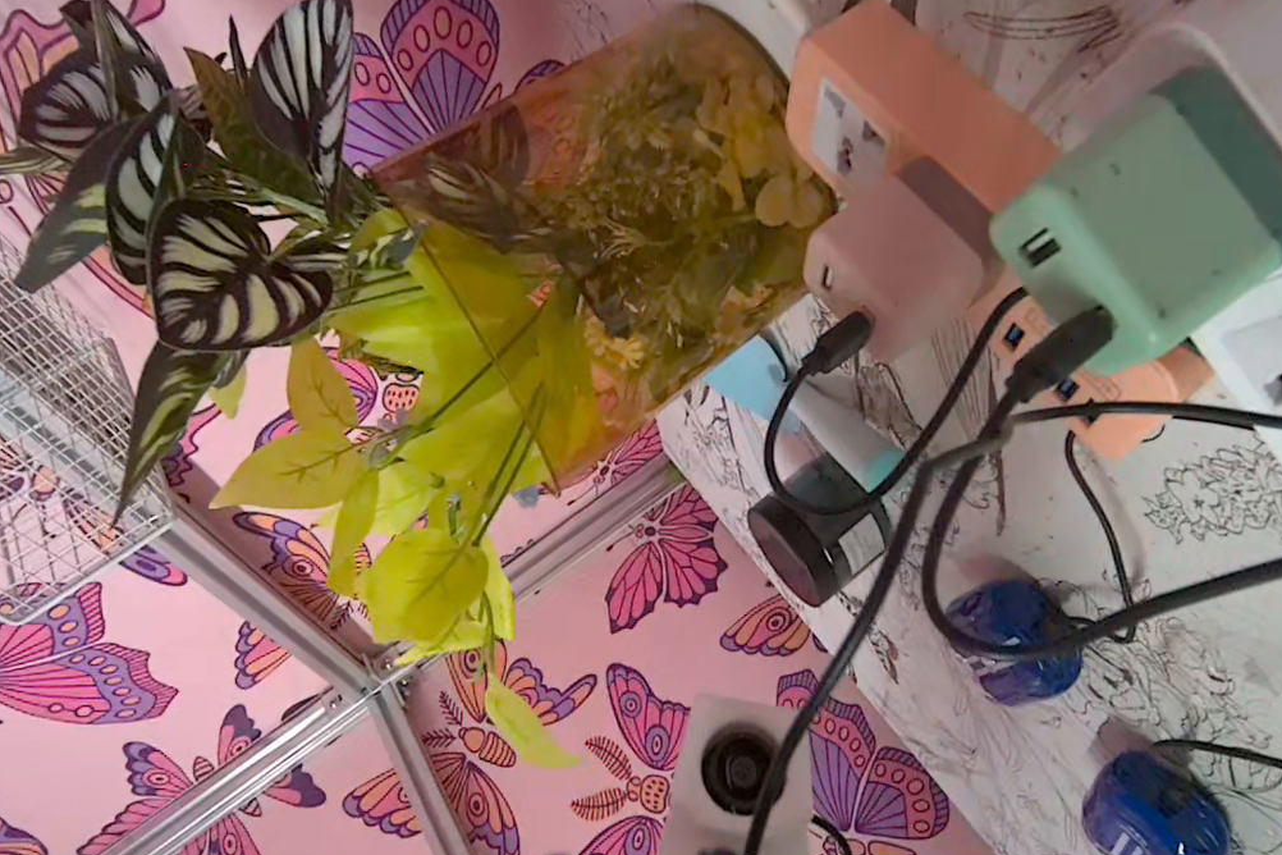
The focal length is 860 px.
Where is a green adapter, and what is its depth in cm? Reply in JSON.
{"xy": [1161, 219], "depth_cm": 16.6}
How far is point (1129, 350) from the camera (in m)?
0.169
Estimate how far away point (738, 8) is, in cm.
36.7
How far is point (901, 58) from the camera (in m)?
0.279
